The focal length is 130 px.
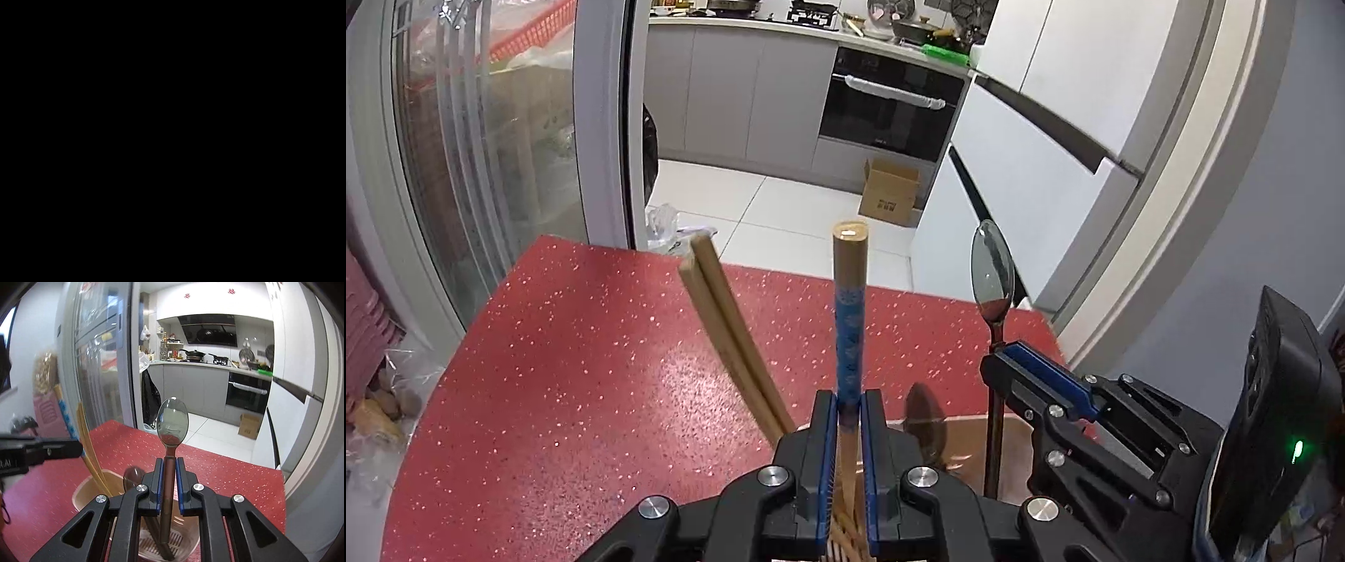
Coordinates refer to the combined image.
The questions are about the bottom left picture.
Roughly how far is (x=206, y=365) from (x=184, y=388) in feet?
1.695

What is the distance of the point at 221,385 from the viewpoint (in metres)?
1.602

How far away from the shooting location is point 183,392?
200.1 cm

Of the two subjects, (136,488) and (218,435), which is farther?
(218,435)

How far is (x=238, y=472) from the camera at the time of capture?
12.82 inches

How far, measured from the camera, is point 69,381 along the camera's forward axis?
2.662ft

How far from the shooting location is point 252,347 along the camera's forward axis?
146.3 cm

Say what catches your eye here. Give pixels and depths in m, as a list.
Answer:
- holder [86,486]: 0.143 m

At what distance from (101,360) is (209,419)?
1642 mm

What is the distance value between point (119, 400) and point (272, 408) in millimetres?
1039

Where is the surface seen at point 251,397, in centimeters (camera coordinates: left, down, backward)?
(-105.6, -40.7, -141.5)

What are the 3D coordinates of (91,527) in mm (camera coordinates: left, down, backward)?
(37, 47, -42)

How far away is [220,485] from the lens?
0.294 m

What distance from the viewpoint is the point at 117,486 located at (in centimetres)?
16.5

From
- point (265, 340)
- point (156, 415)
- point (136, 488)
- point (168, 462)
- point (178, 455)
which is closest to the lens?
point (136, 488)

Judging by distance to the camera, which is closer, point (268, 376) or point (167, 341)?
point (268, 376)

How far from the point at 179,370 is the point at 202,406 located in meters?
0.641

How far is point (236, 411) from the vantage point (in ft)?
5.320
